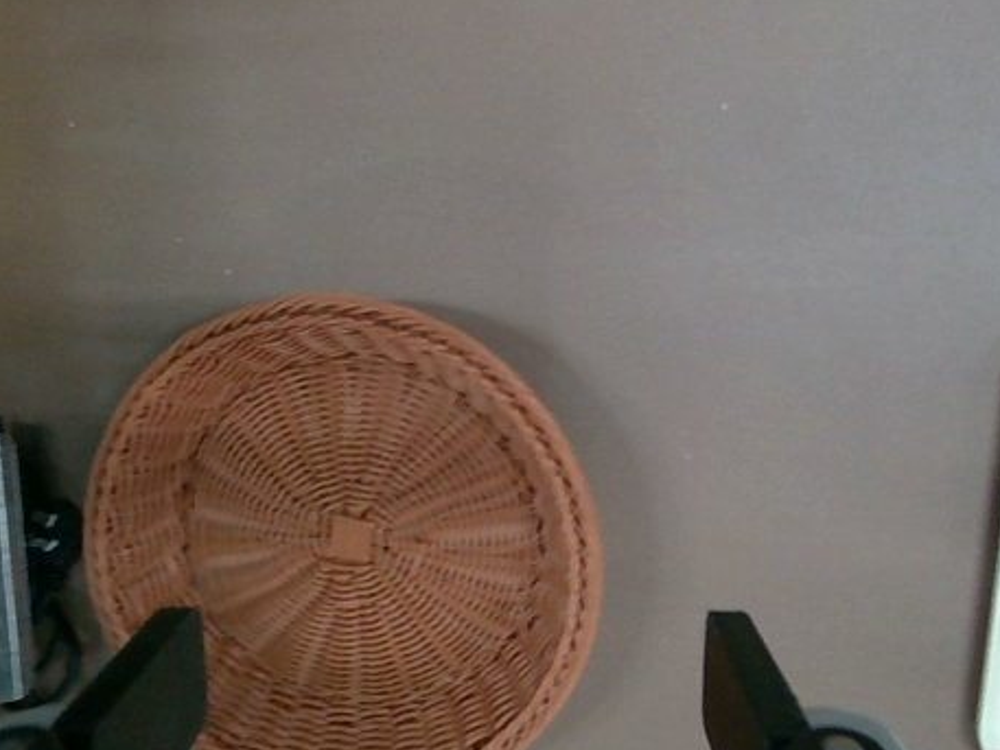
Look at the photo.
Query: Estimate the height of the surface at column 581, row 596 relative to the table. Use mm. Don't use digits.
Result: fifty-seven millimetres
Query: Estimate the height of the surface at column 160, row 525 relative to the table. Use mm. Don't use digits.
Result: twenty-five millimetres
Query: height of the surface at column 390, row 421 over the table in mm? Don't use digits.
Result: twenty-one millimetres
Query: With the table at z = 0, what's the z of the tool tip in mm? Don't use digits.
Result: three hundred thirty-three millimetres
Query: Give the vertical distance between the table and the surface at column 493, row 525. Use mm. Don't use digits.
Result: seventeen millimetres
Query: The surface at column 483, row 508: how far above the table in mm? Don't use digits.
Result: eighteen millimetres
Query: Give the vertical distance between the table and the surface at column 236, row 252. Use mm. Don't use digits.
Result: zero millimetres
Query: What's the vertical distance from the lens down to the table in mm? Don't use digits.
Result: four hundred eighty-six millimetres
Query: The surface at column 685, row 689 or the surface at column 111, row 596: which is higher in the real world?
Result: the surface at column 111, row 596
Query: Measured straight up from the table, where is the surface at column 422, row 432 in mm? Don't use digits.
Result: nineteen millimetres
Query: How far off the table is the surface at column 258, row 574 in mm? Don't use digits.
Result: sixteen millimetres
